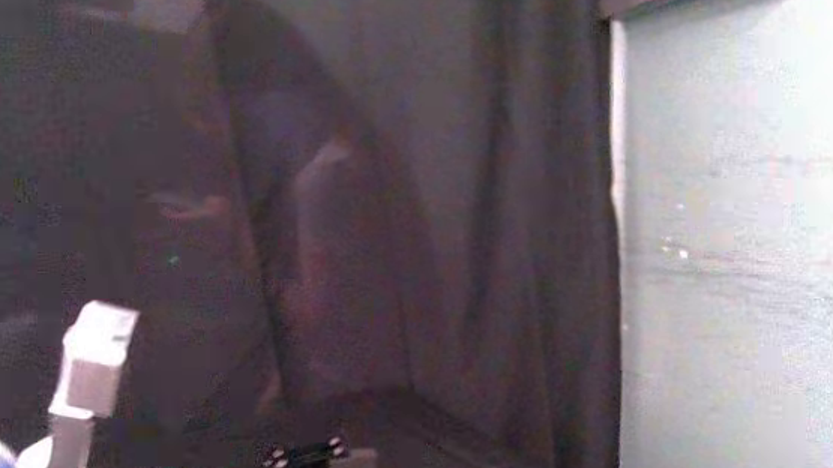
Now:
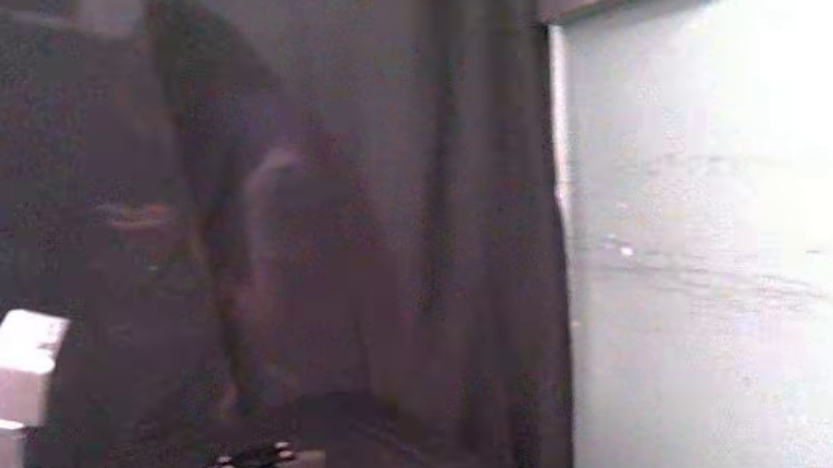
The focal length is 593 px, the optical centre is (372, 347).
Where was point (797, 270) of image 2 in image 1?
out of view
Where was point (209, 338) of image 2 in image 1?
[256, 330]
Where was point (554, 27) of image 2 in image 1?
[615, 23]
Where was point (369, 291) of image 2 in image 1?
[416, 288]
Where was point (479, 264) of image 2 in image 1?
[528, 263]
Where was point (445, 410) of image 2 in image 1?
[487, 409]
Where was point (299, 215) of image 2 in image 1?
[349, 210]
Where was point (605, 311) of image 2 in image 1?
[657, 314]
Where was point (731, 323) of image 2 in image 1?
[794, 331]
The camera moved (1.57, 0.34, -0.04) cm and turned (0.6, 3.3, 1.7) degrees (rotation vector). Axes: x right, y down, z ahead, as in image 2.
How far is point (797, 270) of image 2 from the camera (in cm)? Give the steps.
Match in image 1: out of view, so can't triangulate
Estimated depth ≈ 59.0 cm
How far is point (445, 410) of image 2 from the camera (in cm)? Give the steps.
Match in image 1: (487, 409)
Lens distortion: small
Corrected for the turn = (487, 409) rotated by (-0.6, -3.3, -1.7) degrees = (454, 412)
Parallax in x = 454 - 445 = 9 px, too small to triangulate
Estimated depth ≈ 91.3 cm
